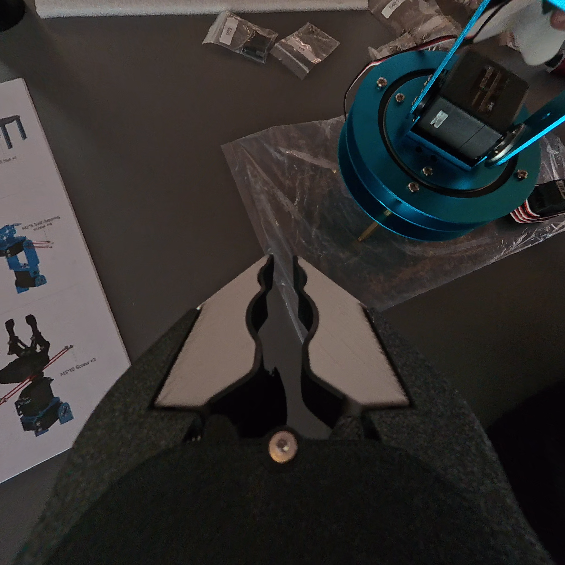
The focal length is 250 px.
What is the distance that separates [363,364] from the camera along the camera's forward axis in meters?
0.073

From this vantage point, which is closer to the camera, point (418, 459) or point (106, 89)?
point (418, 459)

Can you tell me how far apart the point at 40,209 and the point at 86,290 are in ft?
0.241

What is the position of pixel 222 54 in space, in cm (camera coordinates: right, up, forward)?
(-5.6, 21.3, 23.8)

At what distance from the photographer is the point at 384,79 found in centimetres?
15.2

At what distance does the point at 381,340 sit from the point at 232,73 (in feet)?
0.895

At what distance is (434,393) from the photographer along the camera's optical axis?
0.065 meters

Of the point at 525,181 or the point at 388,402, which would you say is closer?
the point at 388,402

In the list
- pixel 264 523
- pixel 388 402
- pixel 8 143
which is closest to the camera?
pixel 264 523

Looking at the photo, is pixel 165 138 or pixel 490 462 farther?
pixel 165 138

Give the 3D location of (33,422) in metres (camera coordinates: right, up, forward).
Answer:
(-0.158, -0.089, 0.163)

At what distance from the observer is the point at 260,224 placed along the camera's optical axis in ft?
0.678

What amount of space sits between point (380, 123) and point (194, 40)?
0.213m

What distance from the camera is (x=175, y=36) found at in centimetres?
23.7

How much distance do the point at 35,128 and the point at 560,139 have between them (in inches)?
19.12

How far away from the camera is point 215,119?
22.3 cm

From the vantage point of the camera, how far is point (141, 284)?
18.9 cm

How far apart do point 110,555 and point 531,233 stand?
0.329 m

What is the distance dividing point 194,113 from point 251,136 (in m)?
0.055

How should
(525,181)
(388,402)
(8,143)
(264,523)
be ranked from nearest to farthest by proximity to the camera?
(264,523) → (388,402) → (525,181) → (8,143)

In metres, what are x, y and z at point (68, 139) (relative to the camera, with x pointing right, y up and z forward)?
(-0.171, 0.114, 0.206)

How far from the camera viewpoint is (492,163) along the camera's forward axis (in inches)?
5.23

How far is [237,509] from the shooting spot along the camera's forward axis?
0.142 feet
